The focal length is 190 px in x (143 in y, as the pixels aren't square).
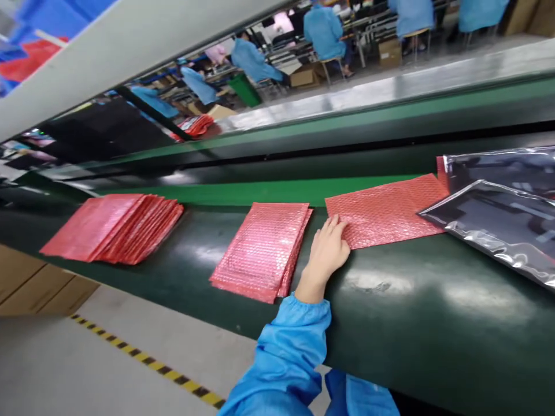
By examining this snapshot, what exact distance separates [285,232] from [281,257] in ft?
0.249

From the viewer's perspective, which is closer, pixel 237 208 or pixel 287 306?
pixel 287 306

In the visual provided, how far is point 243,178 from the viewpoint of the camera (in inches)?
70.85

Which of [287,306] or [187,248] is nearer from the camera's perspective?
[287,306]

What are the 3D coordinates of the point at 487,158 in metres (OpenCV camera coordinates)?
(0.490, -0.158, 0.339)

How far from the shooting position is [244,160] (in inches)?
53.99

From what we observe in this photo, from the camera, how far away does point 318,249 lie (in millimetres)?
383

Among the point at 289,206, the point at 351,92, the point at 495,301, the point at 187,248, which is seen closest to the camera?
the point at 495,301

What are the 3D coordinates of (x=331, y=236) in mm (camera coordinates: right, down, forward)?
(113, 78, 389)

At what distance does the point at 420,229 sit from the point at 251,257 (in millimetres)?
390

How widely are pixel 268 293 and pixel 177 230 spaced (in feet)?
1.714

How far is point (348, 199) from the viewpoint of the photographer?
46.7 cm

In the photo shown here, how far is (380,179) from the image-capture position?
1729mm

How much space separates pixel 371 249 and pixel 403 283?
9.8 centimetres

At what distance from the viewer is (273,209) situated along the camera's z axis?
0.541 m

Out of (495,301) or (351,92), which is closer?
(495,301)

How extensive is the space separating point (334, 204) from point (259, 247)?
0.229m

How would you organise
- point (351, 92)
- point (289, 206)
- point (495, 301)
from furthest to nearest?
point (351, 92)
point (289, 206)
point (495, 301)

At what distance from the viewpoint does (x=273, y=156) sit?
46.52 inches

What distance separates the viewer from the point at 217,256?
0.622m

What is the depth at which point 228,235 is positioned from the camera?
0.670 meters

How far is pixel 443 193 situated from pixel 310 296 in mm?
393

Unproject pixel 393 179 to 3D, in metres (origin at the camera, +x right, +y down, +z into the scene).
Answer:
(1.134, -0.379, 1.686)
